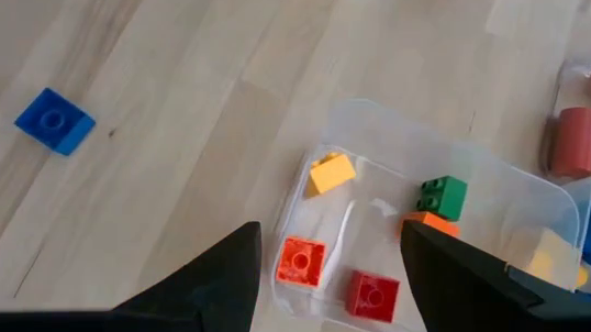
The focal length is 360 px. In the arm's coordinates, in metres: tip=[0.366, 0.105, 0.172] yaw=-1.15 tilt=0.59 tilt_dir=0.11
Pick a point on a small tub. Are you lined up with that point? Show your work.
Small tub: pixel (517, 206)
Going straight down, the gripper lands at: (263, 251)
Offset right in the image ≈ 0.234 m
Offset up in the image ≈ 0.042 m
Image right, in the arm's axes = (cos(yaw), sin(yaw)) = (cos(-1.15), sin(-1.15)) = (0.408, -0.913)
Image up, in the arm's axes = (-sin(yaw), cos(yaw)) = (0.913, 0.408)
Move = offset right × image right + offset up × image up = 0.234 × (0.408, -0.913) + 0.042 × (0.913, 0.408) = (0.134, -0.197) m
Goal = tip + move = (0.366, 0.105) + (0.134, -0.197) = (0.500, -0.092) m
Distance to move = √(0.134² + (-0.197)²) = 0.238 m
Lined up (within 0.02 m)? 0.238 ≥ 0.02, so no
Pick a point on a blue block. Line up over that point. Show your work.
Blue block: pixel (54, 120)
Going straight down, the gripper lands at: (263, 251)
Offset right in the image ≈ -0.146 m
Offset up in the image ≈ 0.084 m
Image right, in the arm's axes = (cos(yaw), sin(yaw)) = (cos(-1.15), sin(-1.15)) = (0.408, -0.913)
Image up, in the arm's axes = (-sin(yaw), cos(yaw)) = (0.913, 0.408)
Move = offset right × image right + offset up × image up = -0.146 × (0.408, -0.913) + 0.084 × (0.913, 0.408) = (0.017, 0.168) m
Goal = tip + move = (0.366, 0.105) + (0.017, 0.168) = (0.383, 0.273) m
Distance to move = √(0.017² + 0.168²) = 0.169 m
Lined up before the move (within 0.02 m)? 0.169 ≥ 0.02, so no
